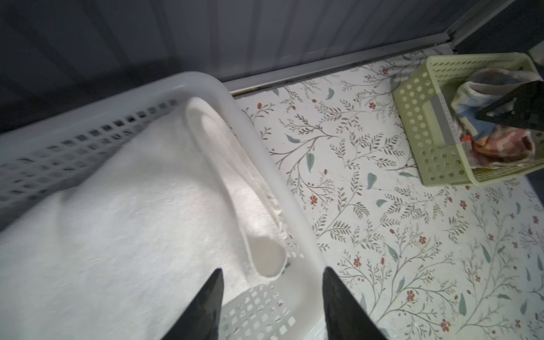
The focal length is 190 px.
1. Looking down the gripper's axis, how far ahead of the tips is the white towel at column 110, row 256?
around 3 inches
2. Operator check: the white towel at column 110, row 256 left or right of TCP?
left
